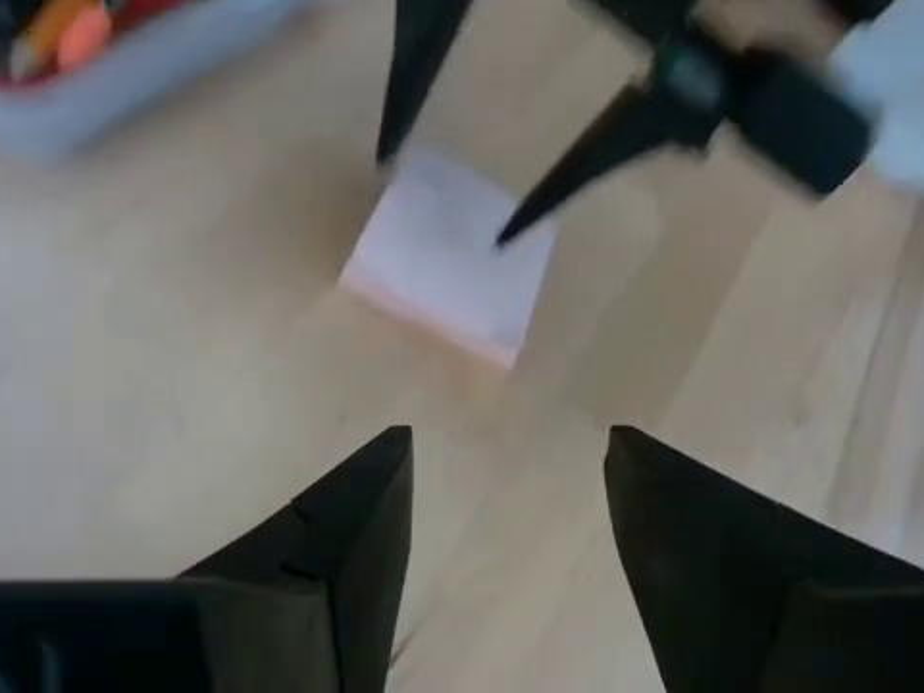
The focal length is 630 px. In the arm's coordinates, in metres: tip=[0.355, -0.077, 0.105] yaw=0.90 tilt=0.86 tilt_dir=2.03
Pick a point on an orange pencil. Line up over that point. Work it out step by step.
Orange pencil: pixel (33, 47)
Where the gripper would land: (322, 538)
Error right in the image ≈ -0.114 m
Error up in the image ≈ 0.147 m
Image right, in the arm's axes = (cos(yaw), sin(yaw)) = (cos(0.90), sin(0.90)) = (0.622, 0.783)
Image up, in the arm's axes = (-sin(yaw), cos(yaw)) = (-0.783, 0.622)
Move = error right × image right + error up × image up = -0.114 × (0.622, 0.783) + 0.147 × (-0.783, 0.622) = (-0.186, 0.002) m
Goal = tip + move = (0.355, -0.077) + (-0.186, 0.002) = (0.169, -0.075) m
Length of the move = √((-0.186)² + 0.002²) = 0.186 m
Lined up already (within 0.02 m)? 0.186 ≥ 0.02, so no
